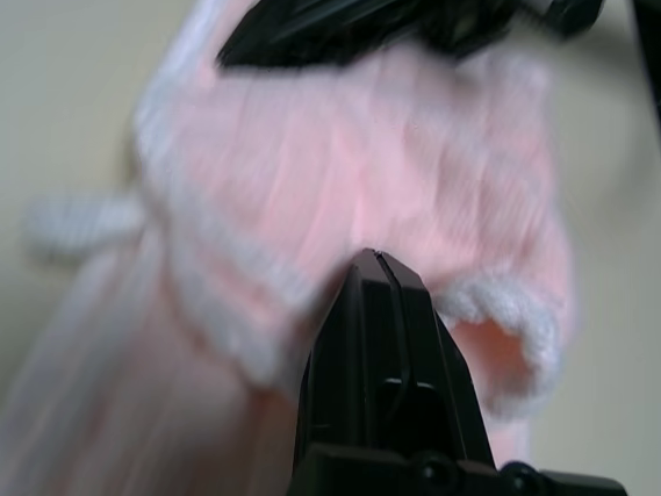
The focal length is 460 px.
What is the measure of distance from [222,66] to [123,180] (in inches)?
2.05

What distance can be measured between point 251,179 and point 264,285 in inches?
1.29

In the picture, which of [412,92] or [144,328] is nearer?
[144,328]

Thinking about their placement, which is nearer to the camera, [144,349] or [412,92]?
[144,349]

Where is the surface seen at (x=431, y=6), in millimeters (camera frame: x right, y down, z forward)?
(36, -85, 158)

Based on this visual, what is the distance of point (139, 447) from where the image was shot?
0.106m

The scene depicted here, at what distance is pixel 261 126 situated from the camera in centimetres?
14.4

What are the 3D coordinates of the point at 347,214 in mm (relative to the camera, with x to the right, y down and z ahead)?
(5, -10, 135)

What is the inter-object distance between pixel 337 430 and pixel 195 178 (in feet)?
0.271

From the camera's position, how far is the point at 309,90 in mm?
155

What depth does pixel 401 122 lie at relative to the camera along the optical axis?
6.10 inches

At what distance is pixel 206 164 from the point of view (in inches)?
5.18

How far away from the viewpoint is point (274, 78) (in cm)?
15.5

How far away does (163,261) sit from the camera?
12.2 centimetres

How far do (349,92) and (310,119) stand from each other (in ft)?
0.063

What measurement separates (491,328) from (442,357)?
43 mm

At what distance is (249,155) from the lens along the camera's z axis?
137 mm

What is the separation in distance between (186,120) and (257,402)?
87 millimetres

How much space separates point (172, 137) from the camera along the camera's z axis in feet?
0.448

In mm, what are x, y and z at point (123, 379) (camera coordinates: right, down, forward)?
(-49, 31, 111)

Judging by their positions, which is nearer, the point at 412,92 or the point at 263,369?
the point at 263,369
